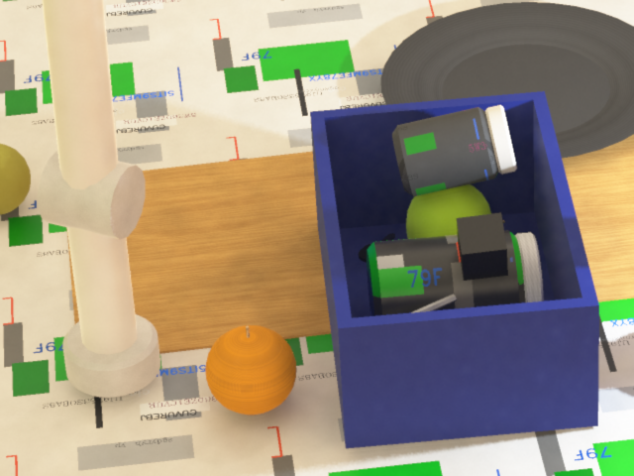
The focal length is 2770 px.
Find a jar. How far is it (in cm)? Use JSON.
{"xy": [453, 150], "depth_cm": 227.0}
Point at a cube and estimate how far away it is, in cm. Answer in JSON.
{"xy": [481, 246], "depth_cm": 218.2}
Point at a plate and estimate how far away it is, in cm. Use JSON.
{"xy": [526, 60], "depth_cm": 260.5}
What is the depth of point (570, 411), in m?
2.169
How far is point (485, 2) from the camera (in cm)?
270.6
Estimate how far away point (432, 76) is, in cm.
258.6
